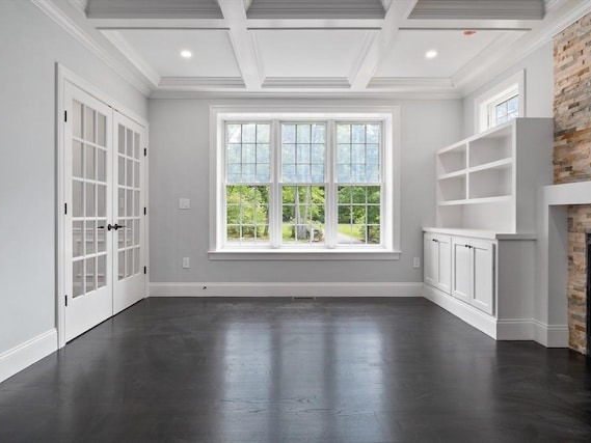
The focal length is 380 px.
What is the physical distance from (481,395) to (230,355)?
5.57 ft

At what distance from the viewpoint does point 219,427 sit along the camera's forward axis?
1.89 meters

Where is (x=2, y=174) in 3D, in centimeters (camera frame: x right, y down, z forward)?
(-185, -30, 238)

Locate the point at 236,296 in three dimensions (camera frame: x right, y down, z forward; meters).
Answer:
(-0.76, 0.96, 4.91)

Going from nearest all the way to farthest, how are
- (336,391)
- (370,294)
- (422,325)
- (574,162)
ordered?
(336,391) → (574,162) → (422,325) → (370,294)

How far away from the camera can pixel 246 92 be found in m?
4.81

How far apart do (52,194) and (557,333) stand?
4135 millimetres

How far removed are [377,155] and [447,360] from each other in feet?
10.1

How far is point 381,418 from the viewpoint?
1982mm

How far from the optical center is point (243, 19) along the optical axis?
10.00 ft

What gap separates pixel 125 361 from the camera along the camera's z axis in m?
2.74

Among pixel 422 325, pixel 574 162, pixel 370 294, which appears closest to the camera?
pixel 574 162

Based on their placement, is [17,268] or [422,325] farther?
[422,325]

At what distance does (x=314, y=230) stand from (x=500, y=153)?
2380 millimetres

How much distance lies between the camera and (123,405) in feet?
6.91

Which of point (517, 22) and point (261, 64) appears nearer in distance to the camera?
point (517, 22)

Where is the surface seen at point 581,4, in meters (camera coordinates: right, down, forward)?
(2.11, -1.60, 2.84)

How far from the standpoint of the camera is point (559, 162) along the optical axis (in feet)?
10.4

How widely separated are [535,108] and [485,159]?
2.23ft

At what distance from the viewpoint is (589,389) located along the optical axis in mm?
2317

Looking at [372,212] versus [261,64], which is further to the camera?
[372,212]

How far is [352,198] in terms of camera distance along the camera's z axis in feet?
17.0

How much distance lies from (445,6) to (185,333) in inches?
137
